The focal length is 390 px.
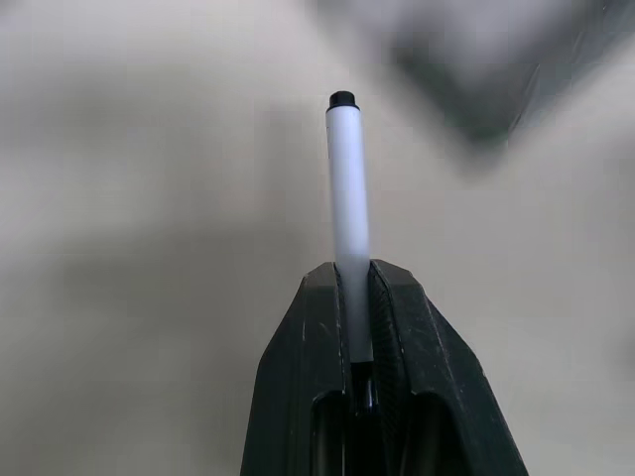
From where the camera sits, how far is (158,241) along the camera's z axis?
0.120 metres

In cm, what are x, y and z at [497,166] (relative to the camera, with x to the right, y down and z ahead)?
(6.8, -2.8, 14.8)

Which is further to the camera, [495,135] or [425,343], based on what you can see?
[495,135]

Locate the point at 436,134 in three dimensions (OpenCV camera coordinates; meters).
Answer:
(0.044, -0.040, 0.147)

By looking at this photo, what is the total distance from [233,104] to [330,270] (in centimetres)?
8.0

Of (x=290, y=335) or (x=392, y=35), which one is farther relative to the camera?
(x=392, y=35)

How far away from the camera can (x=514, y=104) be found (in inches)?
6.14

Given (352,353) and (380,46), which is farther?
(380,46)

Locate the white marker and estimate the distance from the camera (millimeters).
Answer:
[347, 218], 91 millimeters

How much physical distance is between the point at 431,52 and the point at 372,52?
0.024m

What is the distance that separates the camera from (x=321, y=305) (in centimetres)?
7.4

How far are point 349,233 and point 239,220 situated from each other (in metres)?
0.047

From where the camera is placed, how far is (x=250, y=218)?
0.125 m

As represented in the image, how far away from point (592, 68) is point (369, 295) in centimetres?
16.2

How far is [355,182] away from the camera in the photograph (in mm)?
93

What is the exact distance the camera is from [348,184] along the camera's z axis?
0.305 feet

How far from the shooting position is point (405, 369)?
0.060 m

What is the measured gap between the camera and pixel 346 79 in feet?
0.484
